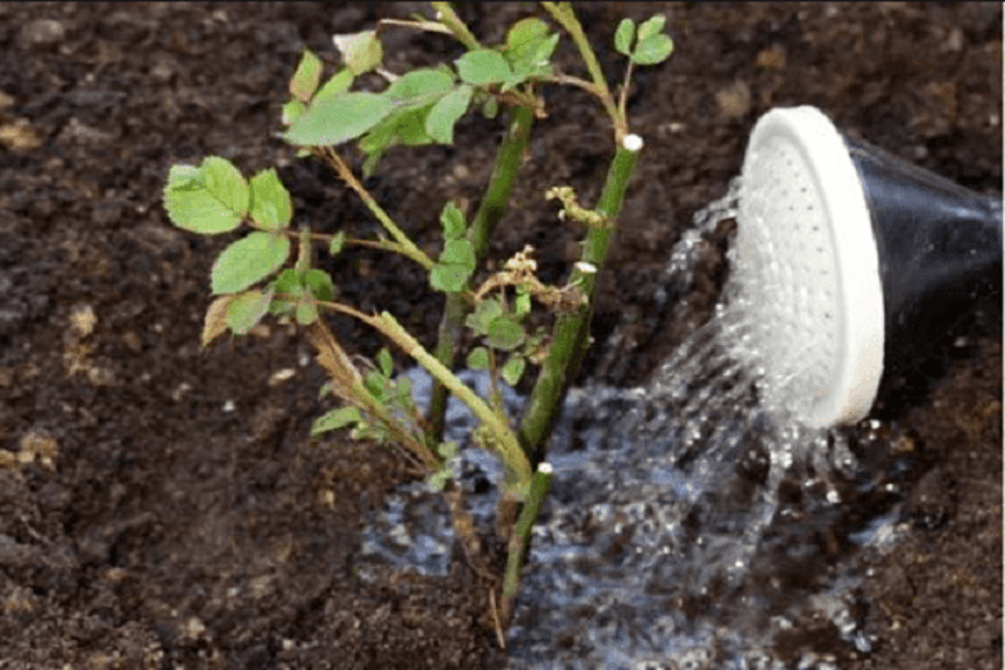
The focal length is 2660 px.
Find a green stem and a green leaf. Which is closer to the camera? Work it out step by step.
Green stem: at (479, 248), depth ~ 96.5 cm
Green leaf: at (339, 119), depth ~ 84.3 cm
Comparison: 84.3 < 96.5
Closer: green leaf
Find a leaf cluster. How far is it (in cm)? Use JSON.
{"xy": [407, 92], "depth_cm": 85.2}
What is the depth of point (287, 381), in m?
1.098
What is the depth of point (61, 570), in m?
1.001
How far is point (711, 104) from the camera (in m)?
1.213
